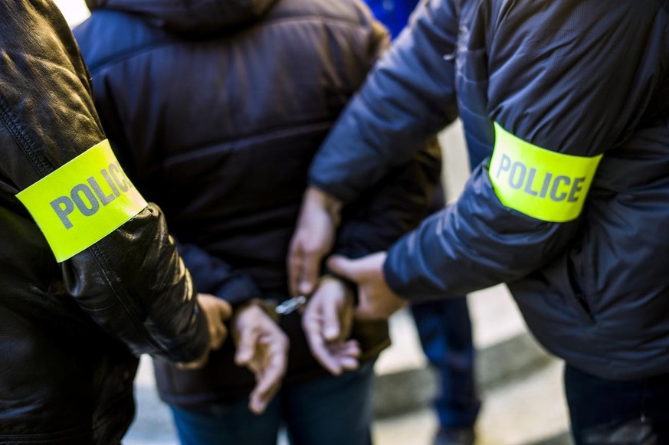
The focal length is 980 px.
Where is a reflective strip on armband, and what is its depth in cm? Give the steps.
Position in the image: (82, 201)
Endpoints: (40, 228), (123, 173)
Size in pixels = sqrt((123 - 40)**2 + (228 - 173)**2) = 100 px
Physical size ~ 13.0 cm
Distance = focal length * physical size / size in pixels = 980 * 13.0 / 100 = 127.4 cm
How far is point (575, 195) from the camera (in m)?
1.39
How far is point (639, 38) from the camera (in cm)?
127.5
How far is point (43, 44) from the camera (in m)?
1.24
